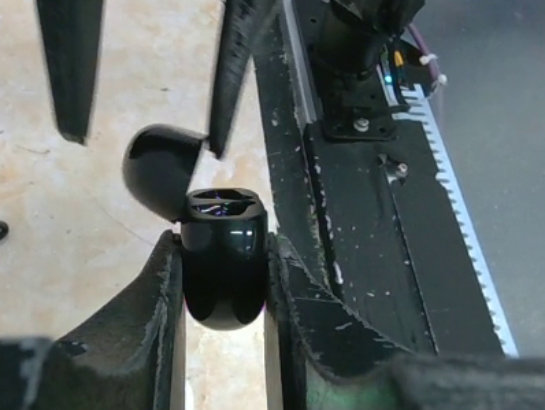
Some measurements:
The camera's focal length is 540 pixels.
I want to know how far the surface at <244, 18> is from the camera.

That's 111 mm.

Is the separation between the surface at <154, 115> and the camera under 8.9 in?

no

